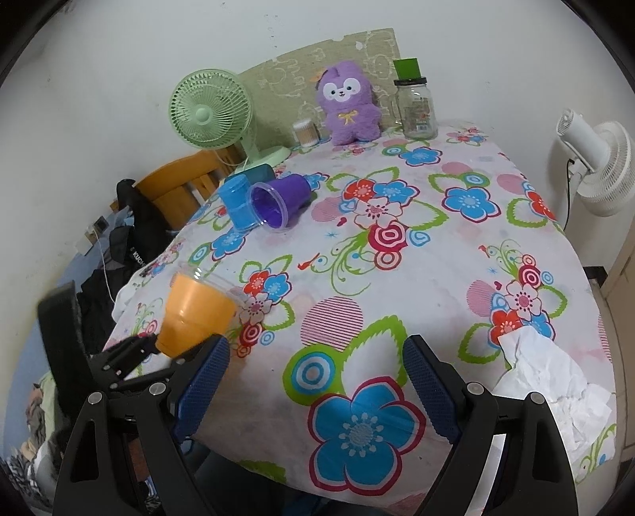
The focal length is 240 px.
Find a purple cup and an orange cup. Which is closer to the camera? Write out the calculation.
Purple cup: at (278, 199), depth ≈ 31.4 cm
Orange cup: at (199, 307), depth ≈ 19.0 cm
Comparison: 19.0 < 31.4
Closer: orange cup
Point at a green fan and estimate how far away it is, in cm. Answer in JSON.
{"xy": [210, 104], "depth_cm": 41.5}
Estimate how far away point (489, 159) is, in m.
0.319
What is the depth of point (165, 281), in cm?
38.8
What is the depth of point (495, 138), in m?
0.472
